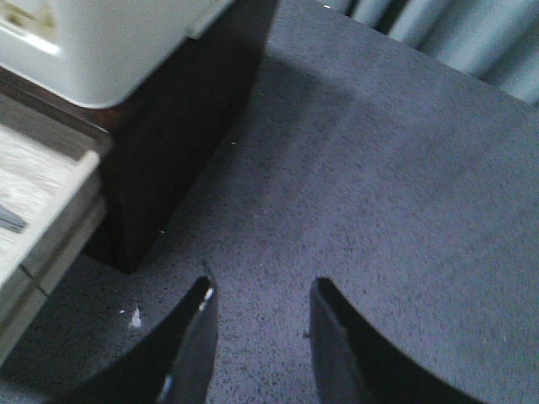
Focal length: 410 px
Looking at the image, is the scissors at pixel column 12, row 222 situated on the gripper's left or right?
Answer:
Left
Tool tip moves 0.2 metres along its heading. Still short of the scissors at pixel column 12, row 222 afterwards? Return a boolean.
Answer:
False
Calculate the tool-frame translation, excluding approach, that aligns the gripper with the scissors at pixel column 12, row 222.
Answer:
Left 0.155 metres and down 0.033 metres
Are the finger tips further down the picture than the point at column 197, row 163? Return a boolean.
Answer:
True
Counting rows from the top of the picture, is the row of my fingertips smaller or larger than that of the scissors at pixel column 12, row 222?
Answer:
Larger
